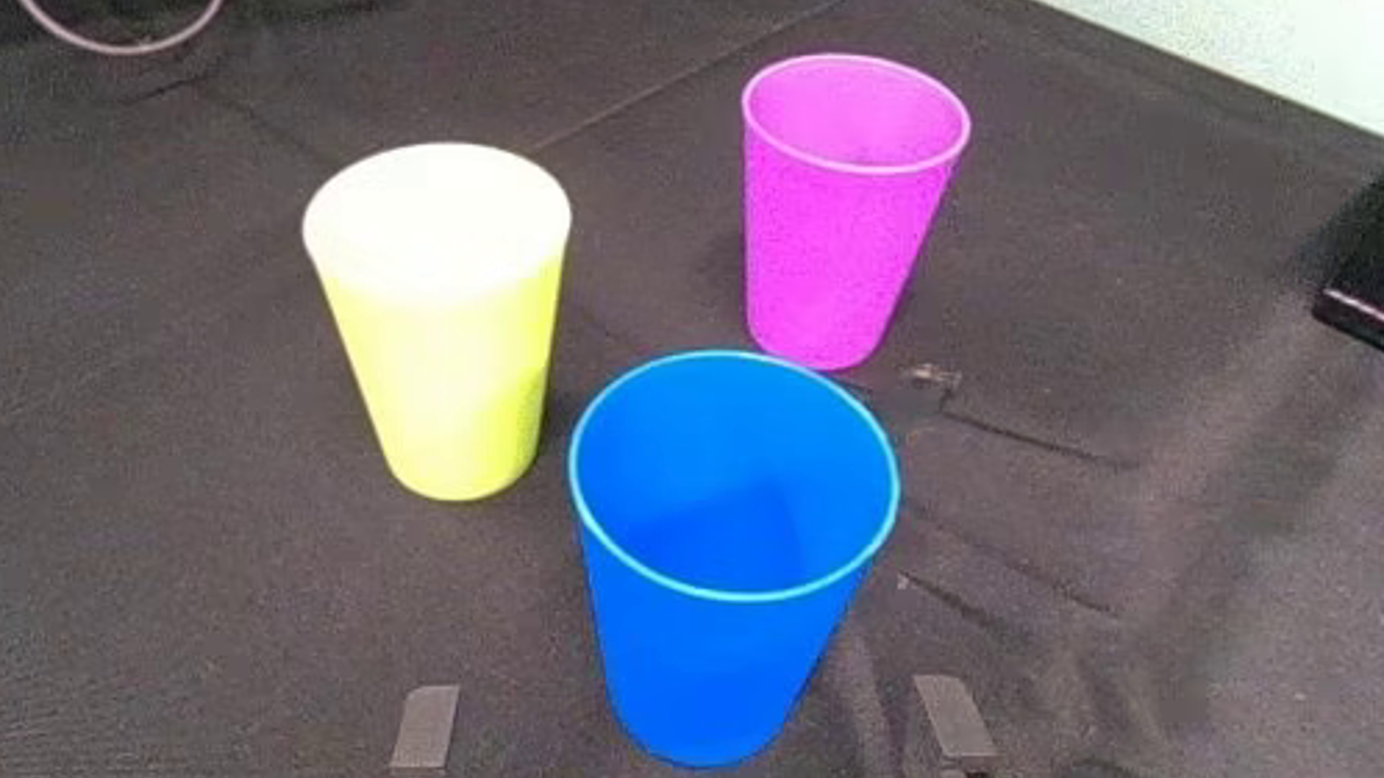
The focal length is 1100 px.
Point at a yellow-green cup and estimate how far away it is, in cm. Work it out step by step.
Position in the image: (434, 243)
Edge pixels: (408, 148), (527, 466)
Span in pixels = √((527 − 408)² + (466 − 148)²) = 340 px
Real span ≈ 9.2 cm
Distance = focal length × real span ÷ span in pixels = 1100 × 9.2 ÷ 340 = 29.8 cm
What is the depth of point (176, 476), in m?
0.31
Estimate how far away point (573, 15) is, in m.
0.52
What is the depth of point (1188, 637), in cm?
28.3
